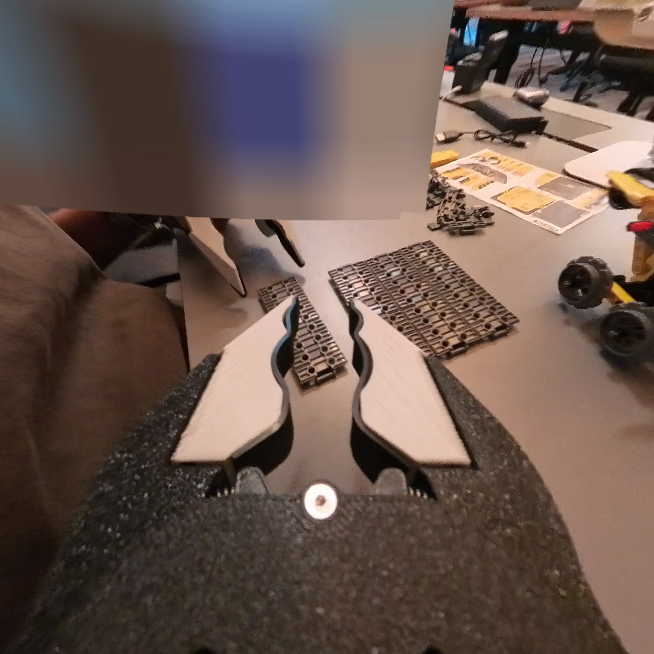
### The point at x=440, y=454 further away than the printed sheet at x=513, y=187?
no

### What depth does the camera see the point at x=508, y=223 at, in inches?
12.0 in

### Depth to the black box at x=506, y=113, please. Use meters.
0.461 m

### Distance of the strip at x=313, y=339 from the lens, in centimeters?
21.6 cm

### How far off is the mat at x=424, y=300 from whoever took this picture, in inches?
9.2 in

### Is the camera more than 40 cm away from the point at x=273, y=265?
no

